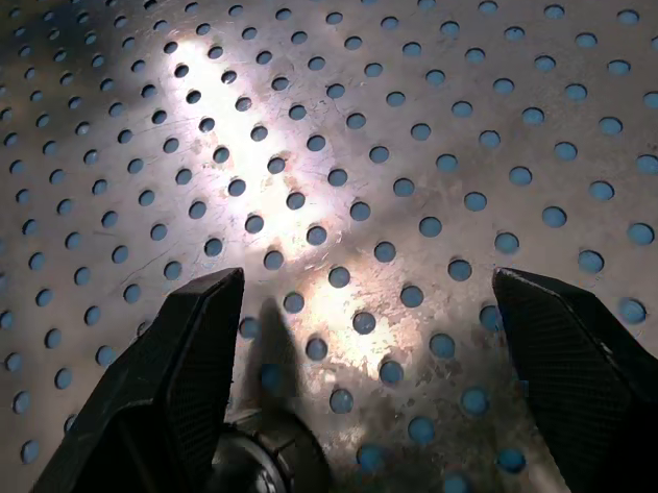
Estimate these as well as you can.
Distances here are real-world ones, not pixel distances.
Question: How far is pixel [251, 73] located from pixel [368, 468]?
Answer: 133 mm

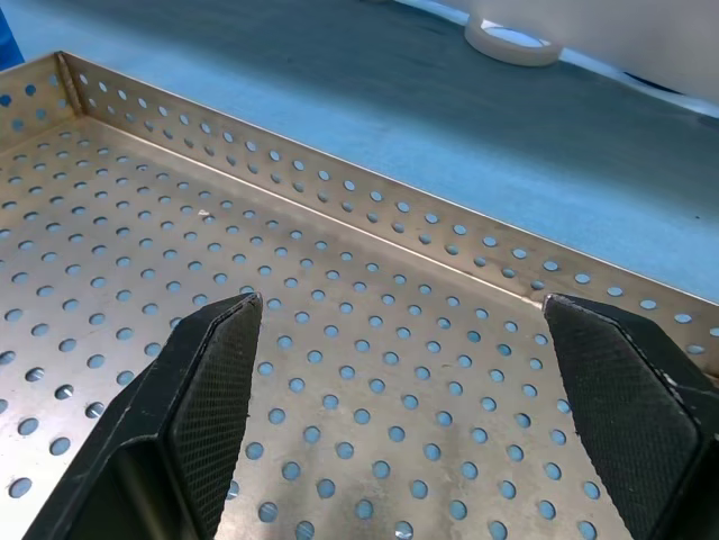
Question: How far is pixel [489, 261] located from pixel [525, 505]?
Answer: 109 mm

